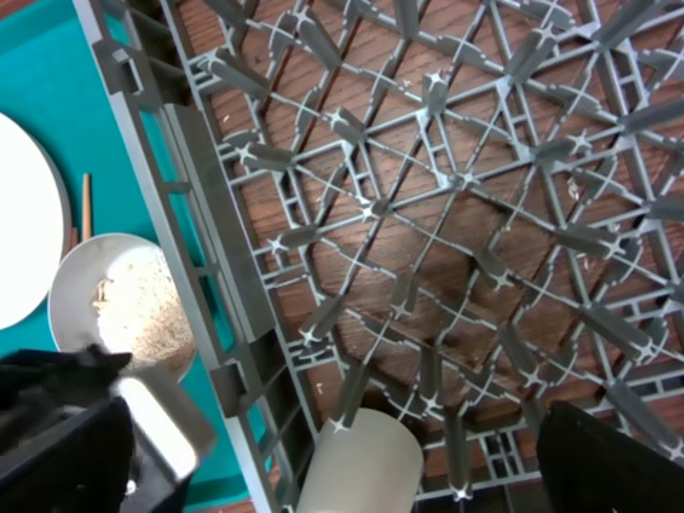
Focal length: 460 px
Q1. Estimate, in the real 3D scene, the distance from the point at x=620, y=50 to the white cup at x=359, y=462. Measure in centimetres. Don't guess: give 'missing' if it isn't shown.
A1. 29.1

